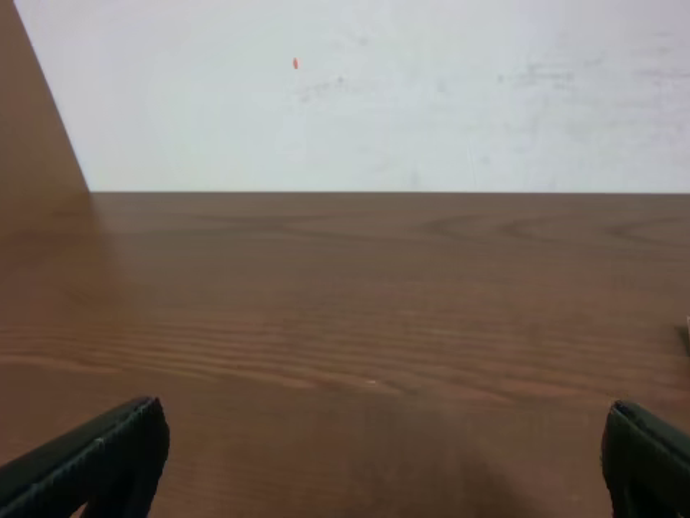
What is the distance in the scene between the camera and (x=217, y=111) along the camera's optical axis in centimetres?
60.8

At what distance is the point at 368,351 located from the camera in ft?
1.187

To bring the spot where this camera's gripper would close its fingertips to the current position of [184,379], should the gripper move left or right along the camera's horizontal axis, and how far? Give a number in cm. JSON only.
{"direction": "left", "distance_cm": 12.5}

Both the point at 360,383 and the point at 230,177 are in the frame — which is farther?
the point at 230,177

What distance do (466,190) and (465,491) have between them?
0.404m

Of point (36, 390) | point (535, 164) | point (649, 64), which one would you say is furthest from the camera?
point (535, 164)

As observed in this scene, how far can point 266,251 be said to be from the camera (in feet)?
1.693

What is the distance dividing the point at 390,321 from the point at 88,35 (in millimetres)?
526

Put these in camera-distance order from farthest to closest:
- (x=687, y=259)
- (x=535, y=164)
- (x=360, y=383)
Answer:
1. (x=535, y=164)
2. (x=687, y=259)
3. (x=360, y=383)

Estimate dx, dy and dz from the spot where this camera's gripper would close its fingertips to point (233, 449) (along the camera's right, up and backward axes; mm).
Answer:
(-75, -86, -203)

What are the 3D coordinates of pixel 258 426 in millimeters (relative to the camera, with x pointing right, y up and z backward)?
(-57, -110, -311)

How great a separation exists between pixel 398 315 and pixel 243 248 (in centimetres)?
21.5

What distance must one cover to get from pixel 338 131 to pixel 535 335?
1.161 ft

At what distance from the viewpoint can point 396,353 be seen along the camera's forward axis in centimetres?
35.7

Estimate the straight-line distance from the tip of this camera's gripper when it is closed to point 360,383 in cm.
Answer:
24.6

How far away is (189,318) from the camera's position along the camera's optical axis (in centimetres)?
42.3

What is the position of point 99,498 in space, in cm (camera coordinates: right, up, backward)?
(-4.3, -4.2, -8.4)

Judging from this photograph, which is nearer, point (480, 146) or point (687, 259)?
point (687, 259)

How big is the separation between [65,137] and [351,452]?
62.9cm

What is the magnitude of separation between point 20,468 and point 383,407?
0.868 feet

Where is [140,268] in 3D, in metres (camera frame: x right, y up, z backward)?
(-0.216, -0.010, -0.509)

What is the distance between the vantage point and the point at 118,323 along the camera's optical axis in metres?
0.428

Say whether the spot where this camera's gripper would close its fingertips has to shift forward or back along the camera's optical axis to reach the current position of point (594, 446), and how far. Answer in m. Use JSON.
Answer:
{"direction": "forward", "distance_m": 0.173}

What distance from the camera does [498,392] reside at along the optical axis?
0.312 meters

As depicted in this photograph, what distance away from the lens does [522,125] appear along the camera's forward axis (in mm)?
529

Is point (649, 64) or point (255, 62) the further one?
point (255, 62)

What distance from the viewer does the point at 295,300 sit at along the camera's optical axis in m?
0.432
